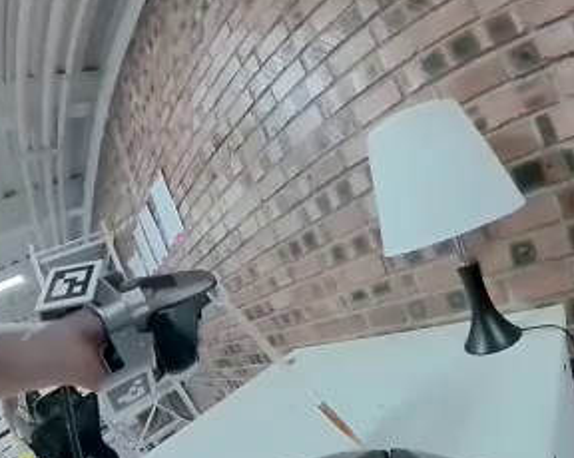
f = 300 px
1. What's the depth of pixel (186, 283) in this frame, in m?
Roughly 0.354 metres from the viewpoint.
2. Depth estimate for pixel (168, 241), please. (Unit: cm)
Its depth is about 152.4 centimetres.
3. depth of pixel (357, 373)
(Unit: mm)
Around 522 millimetres.
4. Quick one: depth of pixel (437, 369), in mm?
Close to 380 millimetres.
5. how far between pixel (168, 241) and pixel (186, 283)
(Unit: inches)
Estimated: 49.5 inches.
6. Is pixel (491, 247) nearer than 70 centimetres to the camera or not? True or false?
true
